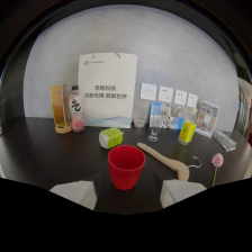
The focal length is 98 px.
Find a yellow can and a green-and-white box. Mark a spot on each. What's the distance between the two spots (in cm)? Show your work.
Yellow can: at (187, 132), depth ~ 35.9 cm
Green-and-white box: at (110, 137), depth ~ 31.6 cm
Offset across the image ~ 31.0 cm
Depth offset = 35.9 - 31.6 = 4.3 cm
Straight-line distance = sqrt(offset across the image**2 + depth offset**2) = sqrt(31.0**2 + 4.3**2) = 31.3 cm
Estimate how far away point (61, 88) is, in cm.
32.0
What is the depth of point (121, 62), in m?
0.343
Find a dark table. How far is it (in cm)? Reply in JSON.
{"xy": [45, 152], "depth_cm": 25.9}
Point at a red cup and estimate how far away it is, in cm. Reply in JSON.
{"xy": [126, 165], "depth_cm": 23.8}
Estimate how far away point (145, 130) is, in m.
0.499
